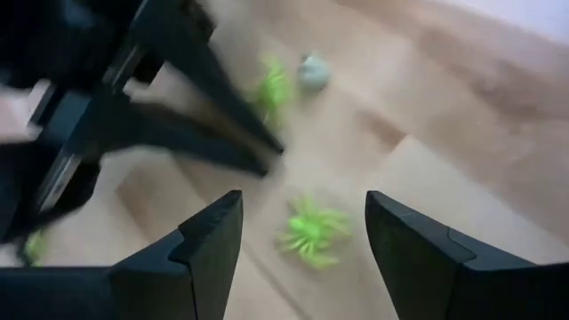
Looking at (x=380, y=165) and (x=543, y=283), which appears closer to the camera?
(x=543, y=283)

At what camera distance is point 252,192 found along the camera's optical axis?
0.142m

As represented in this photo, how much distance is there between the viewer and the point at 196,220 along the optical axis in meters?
0.079

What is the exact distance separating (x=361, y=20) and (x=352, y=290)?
120 millimetres

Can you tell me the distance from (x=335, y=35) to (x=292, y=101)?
0.125ft

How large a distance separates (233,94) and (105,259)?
0.135 m

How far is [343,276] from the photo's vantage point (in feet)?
0.387

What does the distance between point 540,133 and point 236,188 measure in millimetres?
125

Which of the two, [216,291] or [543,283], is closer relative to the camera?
[543,283]

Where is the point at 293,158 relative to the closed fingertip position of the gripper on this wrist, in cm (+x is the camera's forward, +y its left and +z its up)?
(2.7, 0.5, 1.8)

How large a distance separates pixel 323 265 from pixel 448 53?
0.334ft

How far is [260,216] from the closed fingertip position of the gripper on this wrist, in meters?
0.037

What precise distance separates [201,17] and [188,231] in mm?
103

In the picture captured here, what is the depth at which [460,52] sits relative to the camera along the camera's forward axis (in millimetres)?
116

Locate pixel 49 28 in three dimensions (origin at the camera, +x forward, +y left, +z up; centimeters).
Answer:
(10.0, 8.1, 4.5)

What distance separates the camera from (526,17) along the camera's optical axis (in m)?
0.109

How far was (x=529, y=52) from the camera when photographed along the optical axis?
0.106 meters

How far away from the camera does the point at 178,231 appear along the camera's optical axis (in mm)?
72

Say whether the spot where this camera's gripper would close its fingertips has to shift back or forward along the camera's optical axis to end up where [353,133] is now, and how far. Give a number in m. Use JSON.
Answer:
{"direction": "forward", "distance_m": 0.018}

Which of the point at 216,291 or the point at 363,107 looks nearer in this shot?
the point at 216,291

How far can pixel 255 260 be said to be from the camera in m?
0.135

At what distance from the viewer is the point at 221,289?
8.0cm

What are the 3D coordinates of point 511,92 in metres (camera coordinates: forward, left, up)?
(0.106, -0.085, 0.024)

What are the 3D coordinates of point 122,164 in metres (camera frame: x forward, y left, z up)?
(0.184, 0.102, -0.005)

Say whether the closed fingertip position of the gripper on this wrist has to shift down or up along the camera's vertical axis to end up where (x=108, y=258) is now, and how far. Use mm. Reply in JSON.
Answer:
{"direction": "down", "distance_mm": 43}

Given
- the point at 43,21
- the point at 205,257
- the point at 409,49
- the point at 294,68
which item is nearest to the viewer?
the point at 205,257

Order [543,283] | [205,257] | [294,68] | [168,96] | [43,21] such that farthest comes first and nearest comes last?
[168,96], [294,68], [43,21], [205,257], [543,283]
